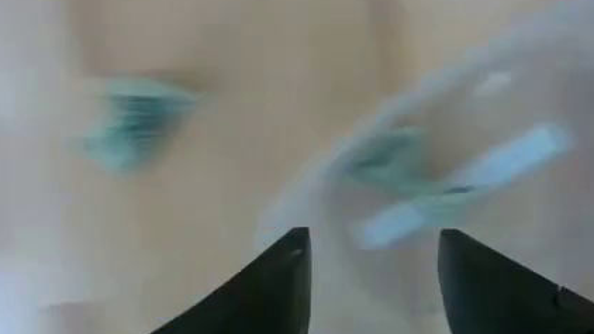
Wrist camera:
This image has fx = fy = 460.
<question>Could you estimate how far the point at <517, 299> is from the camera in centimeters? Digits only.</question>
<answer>6.7</answer>
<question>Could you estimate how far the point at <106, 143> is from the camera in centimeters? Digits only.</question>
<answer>19.0</answer>
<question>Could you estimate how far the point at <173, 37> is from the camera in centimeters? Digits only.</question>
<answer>17.5</answer>
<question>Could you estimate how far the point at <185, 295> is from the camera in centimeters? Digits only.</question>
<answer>20.1</answer>
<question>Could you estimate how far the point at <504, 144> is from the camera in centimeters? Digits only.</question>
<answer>16.0</answer>
